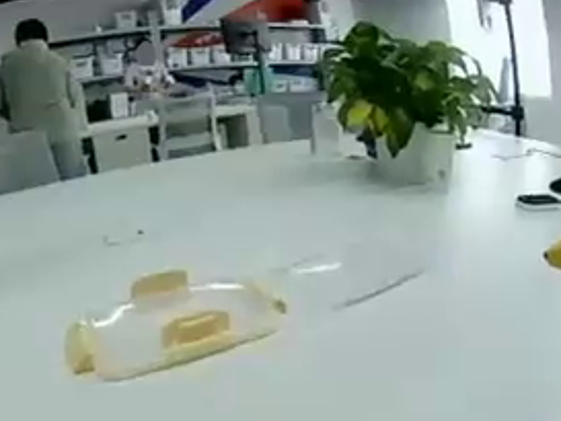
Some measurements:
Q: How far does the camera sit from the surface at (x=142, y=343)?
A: The surface at (x=142, y=343) lies at roughly 35.6 cm from the camera.
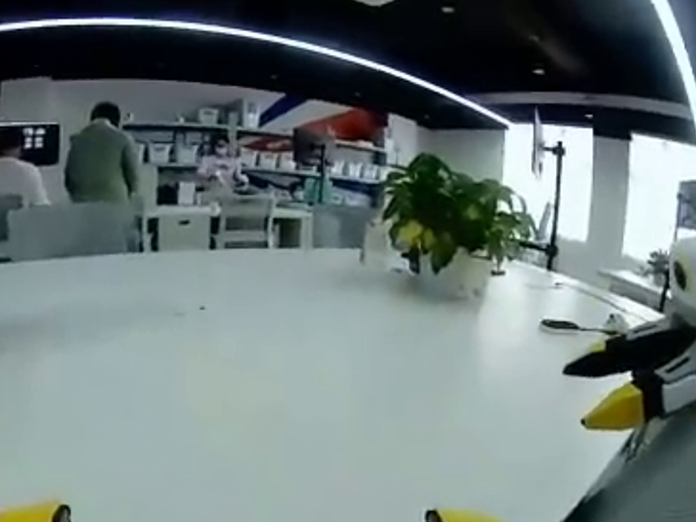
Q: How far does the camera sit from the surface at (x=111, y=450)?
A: The surface at (x=111, y=450) lies at roughly 26.3 cm from the camera.
